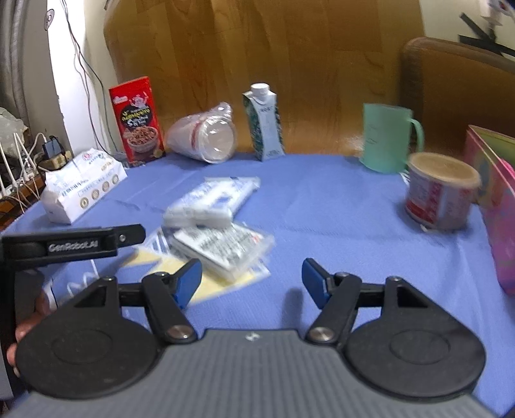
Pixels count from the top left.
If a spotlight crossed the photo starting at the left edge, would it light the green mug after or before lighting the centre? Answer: After.
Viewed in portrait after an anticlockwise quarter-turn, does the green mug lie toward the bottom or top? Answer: Top.
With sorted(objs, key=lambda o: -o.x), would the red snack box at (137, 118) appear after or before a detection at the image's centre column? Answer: After.
